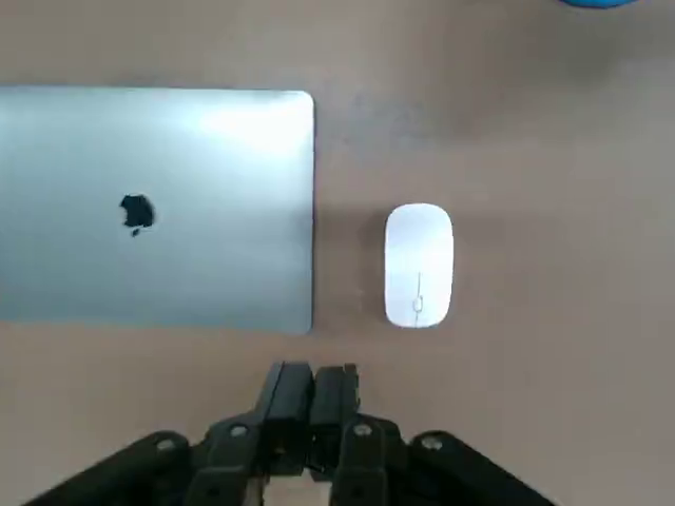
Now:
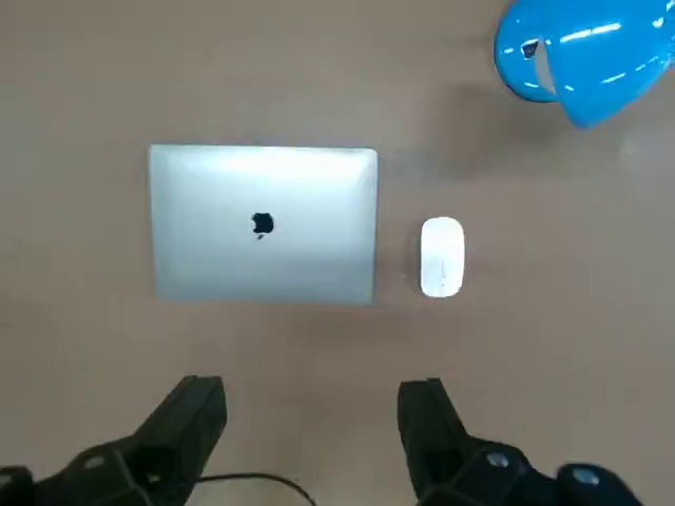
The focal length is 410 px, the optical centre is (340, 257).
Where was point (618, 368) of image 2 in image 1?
out of view
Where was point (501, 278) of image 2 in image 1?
[512, 299]
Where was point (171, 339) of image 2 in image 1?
[20, 380]
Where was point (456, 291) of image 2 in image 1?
[439, 319]
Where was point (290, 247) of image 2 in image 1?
[182, 248]
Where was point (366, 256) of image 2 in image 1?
[299, 264]
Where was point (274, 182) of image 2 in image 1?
[152, 146]
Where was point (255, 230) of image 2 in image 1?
[127, 223]
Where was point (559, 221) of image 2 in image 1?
[608, 212]
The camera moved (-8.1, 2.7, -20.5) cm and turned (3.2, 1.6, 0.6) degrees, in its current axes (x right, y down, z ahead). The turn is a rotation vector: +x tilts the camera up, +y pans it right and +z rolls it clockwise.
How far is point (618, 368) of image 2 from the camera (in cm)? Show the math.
Same point in image 1: out of view, so can't triangulate
Estimated depth ≈ 60.2 cm
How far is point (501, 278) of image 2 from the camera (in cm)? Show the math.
Same point in image 1: (512, 299)
Lens distortion: small
Without the rotation = (512, 299) rotated by (-3.2, -1.6, -0.6) degrees = (500, 320)
Disparity in y = 320 − 278 = 42 px
Pixels from centre = 320 − 257 = 63 px
Depth = (focal length × move down − pixels from centre × move ahead) ÷ disparity = (410 × 2.7 − 63 × (-20.5)) ÷ 42 = (1107 − (-1291.5)) ÷ 42 = 2398.5 ÷ 42 = 57.1 cm
